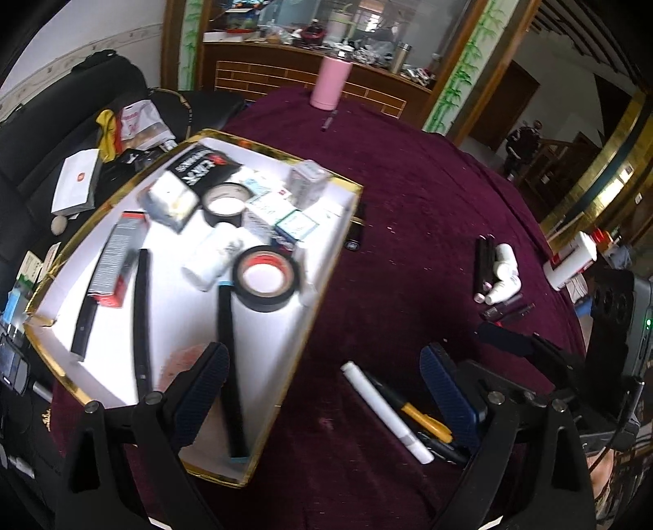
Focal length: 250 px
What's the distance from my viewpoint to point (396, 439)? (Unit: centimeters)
The depth is 17.8 centimeters.
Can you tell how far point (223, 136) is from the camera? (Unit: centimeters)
Looks like 27.6 centimeters.
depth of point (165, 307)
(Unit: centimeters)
Approximately 18.2 centimeters.
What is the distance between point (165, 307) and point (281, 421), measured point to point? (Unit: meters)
Approximately 0.134 meters.
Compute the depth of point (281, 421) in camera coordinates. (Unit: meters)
Point (281, 421) sits about 0.165 meters away.
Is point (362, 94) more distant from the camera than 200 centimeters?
no
